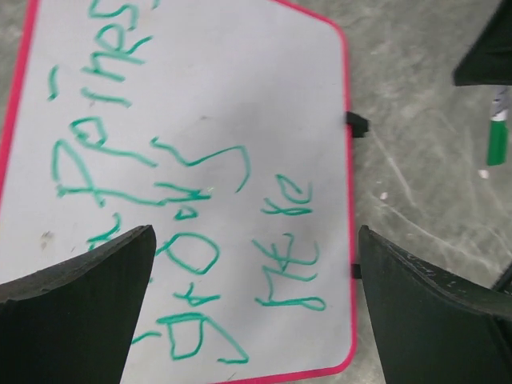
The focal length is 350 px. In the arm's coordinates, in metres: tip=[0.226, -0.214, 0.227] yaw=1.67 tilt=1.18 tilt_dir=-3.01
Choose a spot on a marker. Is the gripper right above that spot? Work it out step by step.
Marker: pixel (498, 138)
Where the gripper would land: (276, 263)
Error right in the picture ≈ 0.184 m
Error up in the picture ≈ 0.100 m
Picture right, in the arm's axes = (cos(yaw), sin(yaw)) = (cos(1.67), sin(1.67)) = (-0.099, 0.995)
Picture up, in the arm's axes = (-sin(yaw), cos(yaw)) = (-0.995, -0.099)
Move = error right × picture right + error up × picture up = 0.184 × (-0.099, 0.995) + 0.100 × (-0.995, -0.099) = (-0.118, 0.173) m
New position = tip + move = (0.226, -0.214) + (-0.118, 0.173) = (0.108, -0.041) m
Length of the move = √((-0.118)² + 0.173²) = 0.209 m
Lined up (within 0.02 m)? 0.209 ≥ 0.02, so no
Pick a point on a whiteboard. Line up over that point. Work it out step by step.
Whiteboard: pixel (175, 132)
Where the gripper would land: (276, 263)
Error right in the picture ≈ -0.075 m
Error up in the picture ≈ 0.095 m
Picture right, in the arm's axes = (cos(yaw), sin(yaw)) = (cos(1.67), sin(1.67)) = (-0.099, 0.995)
Picture up, in the arm's axes = (-sin(yaw), cos(yaw)) = (-0.995, -0.099)
Move = error right × picture right + error up × picture up = -0.075 × (-0.099, 0.995) + 0.095 × (-0.995, -0.099) = (-0.087, -0.084) m
New position = tip + move = (0.226, -0.214) + (-0.087, -0.084) = (0.139, -0.298) m
Length of the move = √((-0.087)² + (-0.084)²) = 0.121 m
Lined up before moving (within 0.02 m)? 0.121 ≥ 0.02, so no
